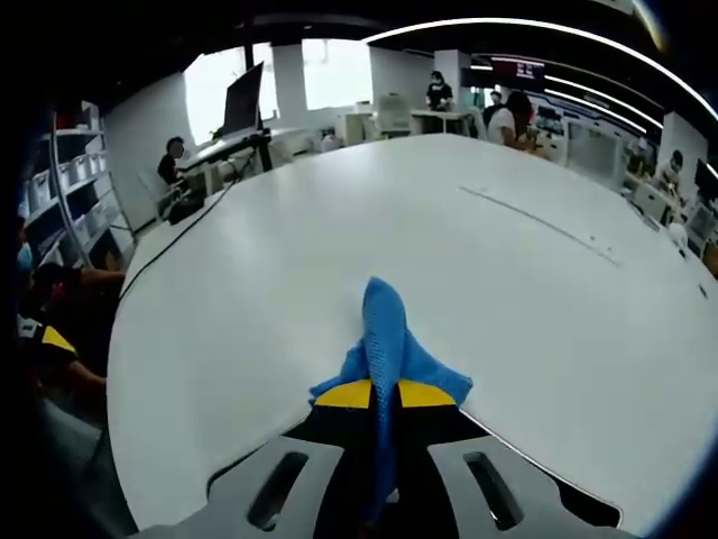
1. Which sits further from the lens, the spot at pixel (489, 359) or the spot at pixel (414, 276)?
The spot at pixel (414, 276)
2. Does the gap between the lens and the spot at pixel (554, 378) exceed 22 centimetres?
No
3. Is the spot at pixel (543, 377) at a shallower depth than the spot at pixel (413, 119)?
Yes
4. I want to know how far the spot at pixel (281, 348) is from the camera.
15.8 centimetres
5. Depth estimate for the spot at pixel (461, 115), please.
300.7 centimetres
